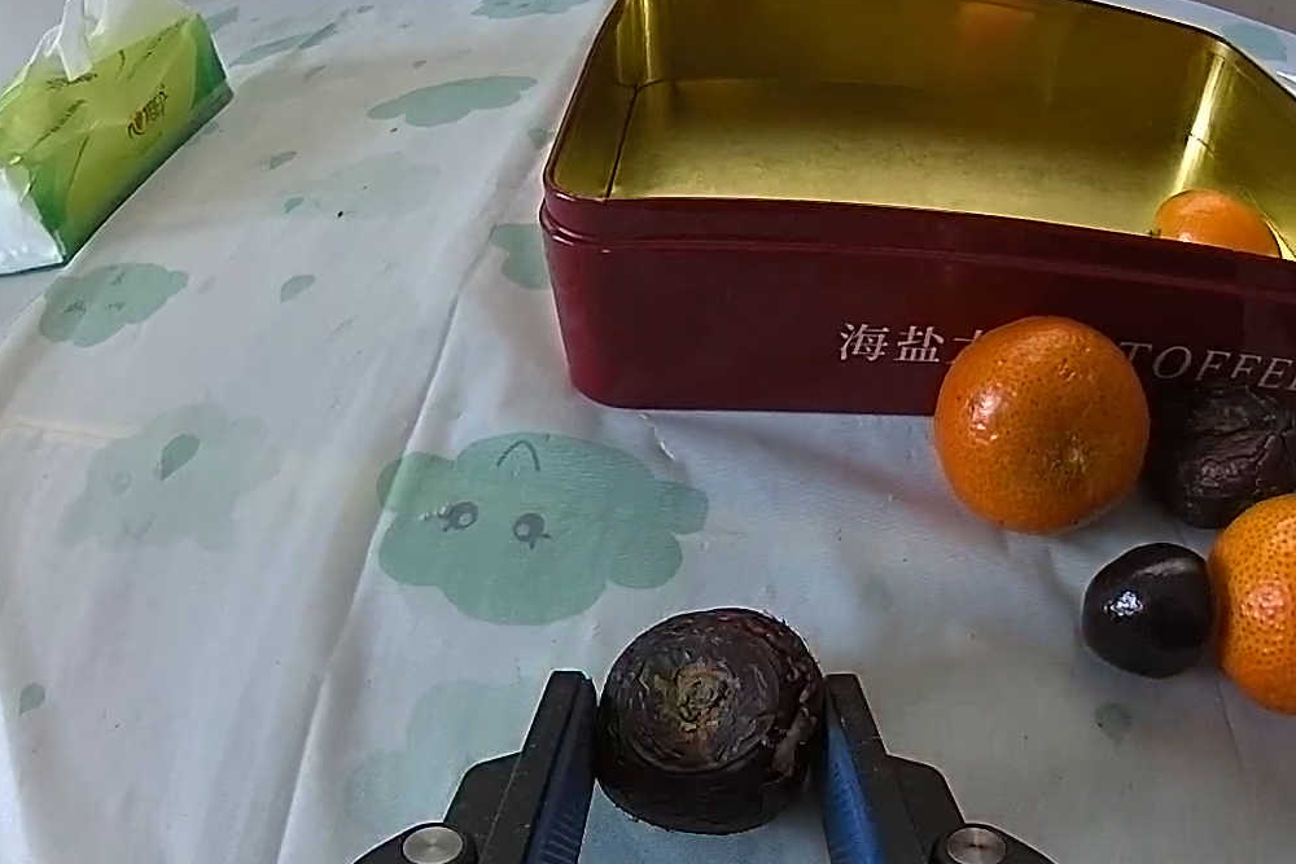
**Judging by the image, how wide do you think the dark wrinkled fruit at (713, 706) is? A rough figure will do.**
0.03 metres, roughly.

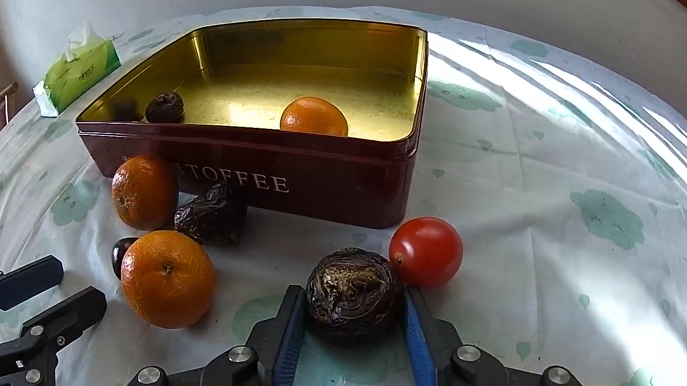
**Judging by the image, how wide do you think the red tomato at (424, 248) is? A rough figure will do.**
0.03 metres, roughly.

